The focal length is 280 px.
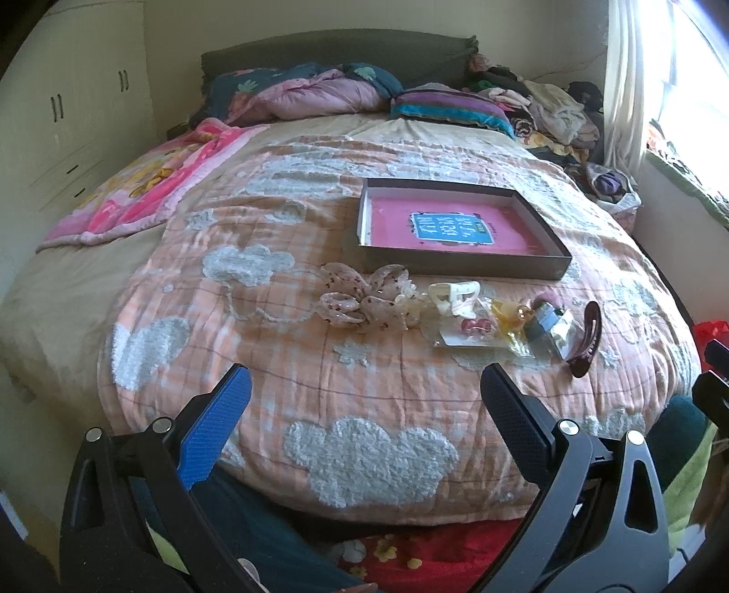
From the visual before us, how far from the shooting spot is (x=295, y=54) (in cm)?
149.6

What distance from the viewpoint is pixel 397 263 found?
1.095 ft

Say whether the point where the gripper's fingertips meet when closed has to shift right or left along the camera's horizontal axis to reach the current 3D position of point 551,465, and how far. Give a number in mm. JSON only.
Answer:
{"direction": "right", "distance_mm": 54}

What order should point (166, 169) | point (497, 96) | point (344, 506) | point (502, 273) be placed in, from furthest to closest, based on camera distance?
point (497, 96) > point (166, 169) > point (502, 273) > point (344, 506)

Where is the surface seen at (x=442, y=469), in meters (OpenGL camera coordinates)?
(0.070, -0.159, -0.207)

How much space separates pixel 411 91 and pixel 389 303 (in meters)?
1.324

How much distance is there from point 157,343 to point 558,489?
0.364 m

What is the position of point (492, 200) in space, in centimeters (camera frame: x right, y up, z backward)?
(25.2, 17.7, -48.8)

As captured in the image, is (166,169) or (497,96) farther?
(497,96)

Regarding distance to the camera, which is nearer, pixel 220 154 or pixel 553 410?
pixel 553 410

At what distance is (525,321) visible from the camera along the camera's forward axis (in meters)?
0.262

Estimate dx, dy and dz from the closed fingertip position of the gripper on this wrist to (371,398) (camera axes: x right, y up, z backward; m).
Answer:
(0.007, -0.062, -0.110)

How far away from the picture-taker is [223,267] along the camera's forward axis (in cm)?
35.4

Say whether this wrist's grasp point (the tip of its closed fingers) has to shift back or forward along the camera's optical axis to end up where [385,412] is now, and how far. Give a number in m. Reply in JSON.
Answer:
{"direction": "forward", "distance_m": 0.101}

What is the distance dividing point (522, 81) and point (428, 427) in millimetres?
2326

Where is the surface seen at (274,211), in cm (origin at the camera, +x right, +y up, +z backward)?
(-15.5, 13.7, -45.5)

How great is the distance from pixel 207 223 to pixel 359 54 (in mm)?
1937

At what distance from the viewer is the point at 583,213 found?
0.509 metres

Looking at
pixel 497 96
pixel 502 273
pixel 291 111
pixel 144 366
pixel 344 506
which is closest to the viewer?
pixel 344 506

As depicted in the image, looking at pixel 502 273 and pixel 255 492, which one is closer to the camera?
pixel 255 492

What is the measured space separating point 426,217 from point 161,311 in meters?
0.423

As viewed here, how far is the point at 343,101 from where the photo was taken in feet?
3.817

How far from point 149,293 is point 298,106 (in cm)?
120.8

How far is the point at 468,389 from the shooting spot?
0.791ft

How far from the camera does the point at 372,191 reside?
0.496 metres

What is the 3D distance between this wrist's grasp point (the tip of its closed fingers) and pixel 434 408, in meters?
0.139

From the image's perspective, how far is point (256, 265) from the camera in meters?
0.355
